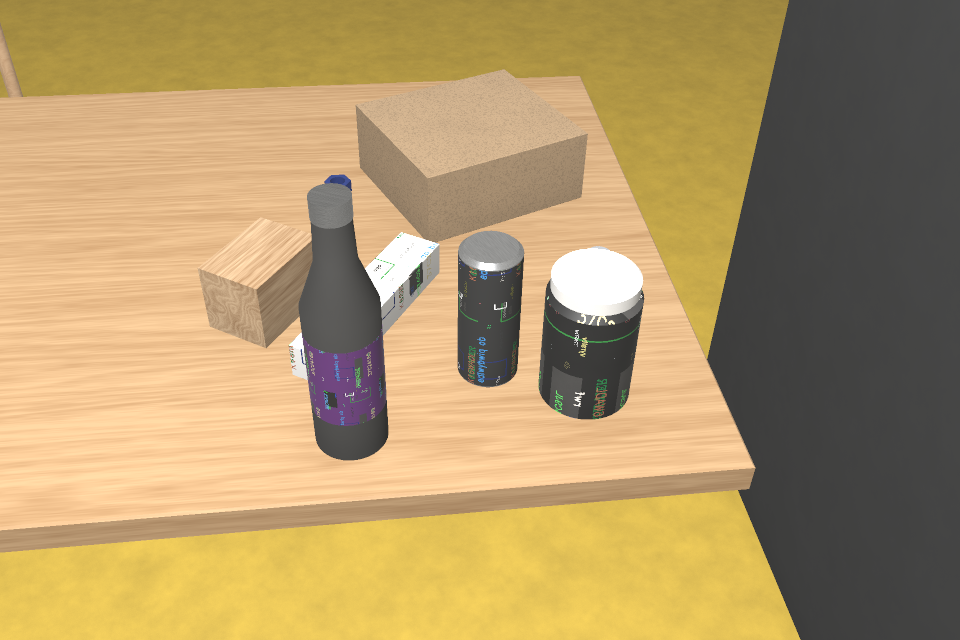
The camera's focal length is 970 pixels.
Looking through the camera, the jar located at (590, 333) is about 74.6 cm away.
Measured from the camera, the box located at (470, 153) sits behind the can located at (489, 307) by 20.9 cm.
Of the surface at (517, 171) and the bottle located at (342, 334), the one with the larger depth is the surface at (517, 171).
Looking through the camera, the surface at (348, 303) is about 68.2 cm away.
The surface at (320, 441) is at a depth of 77.6 cm.
